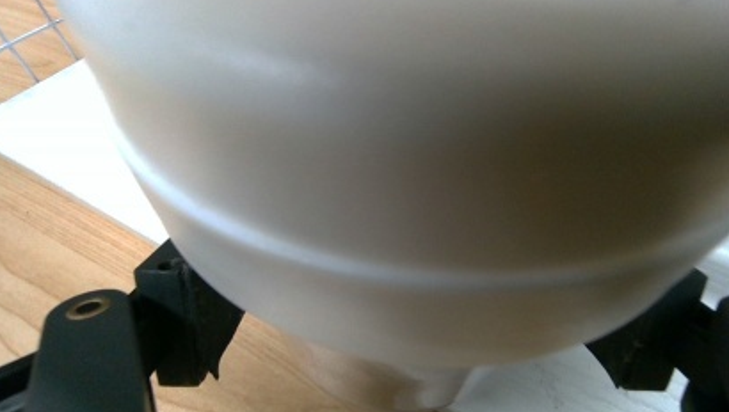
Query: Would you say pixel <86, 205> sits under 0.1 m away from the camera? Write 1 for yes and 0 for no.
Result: 0
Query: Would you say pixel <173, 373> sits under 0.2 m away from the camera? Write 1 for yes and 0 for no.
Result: 1
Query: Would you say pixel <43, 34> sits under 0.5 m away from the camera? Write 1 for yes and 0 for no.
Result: 1
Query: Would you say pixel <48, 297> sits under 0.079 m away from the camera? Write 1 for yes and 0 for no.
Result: 0
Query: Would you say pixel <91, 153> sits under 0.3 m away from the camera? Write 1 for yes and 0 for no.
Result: 1
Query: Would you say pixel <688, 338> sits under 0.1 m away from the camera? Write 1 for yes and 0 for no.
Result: 1
